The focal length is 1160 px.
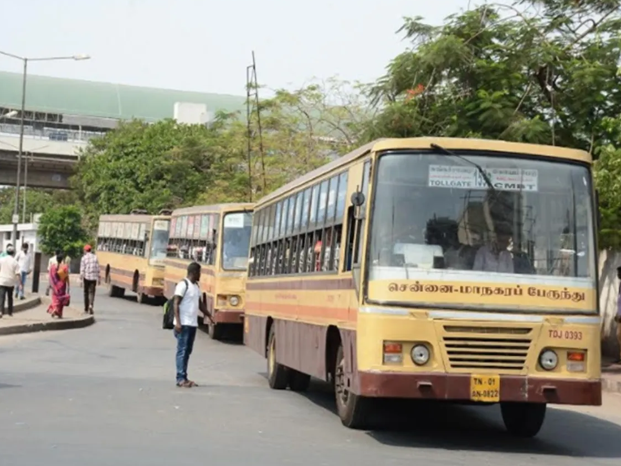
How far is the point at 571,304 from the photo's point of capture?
1076cm

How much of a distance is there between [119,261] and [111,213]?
72.2 ft

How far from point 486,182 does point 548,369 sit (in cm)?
185

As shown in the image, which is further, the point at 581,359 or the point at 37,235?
the point at 37,235

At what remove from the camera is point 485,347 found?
1053 cm

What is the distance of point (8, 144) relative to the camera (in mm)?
70772

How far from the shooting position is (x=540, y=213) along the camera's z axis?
1101cm

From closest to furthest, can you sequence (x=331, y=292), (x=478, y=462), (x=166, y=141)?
(x=478, y=462) → (x=331, y=292) → (x=166, y=141)

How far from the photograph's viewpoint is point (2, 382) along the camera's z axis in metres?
14.9

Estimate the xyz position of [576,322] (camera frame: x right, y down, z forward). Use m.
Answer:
(2.46, 0.83, 10.68)

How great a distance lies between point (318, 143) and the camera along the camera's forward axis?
4484 cm

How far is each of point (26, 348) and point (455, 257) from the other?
1215 centimetres

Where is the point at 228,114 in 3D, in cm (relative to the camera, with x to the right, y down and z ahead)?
(-404, -582, 5713)

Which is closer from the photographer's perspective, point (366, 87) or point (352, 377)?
point (352, 377)

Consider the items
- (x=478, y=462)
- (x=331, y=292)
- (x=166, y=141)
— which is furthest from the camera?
(x=166, y=141)

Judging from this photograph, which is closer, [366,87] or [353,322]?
[353,322]

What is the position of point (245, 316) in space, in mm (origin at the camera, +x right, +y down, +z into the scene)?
(-1061, 1370, 18960)

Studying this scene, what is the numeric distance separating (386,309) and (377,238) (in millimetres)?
702

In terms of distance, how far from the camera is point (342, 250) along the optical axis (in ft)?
39.0

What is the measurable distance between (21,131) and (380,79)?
924 inches

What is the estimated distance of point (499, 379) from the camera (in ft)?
34.2

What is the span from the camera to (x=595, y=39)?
21.6m

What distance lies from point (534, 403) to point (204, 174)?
4661cm
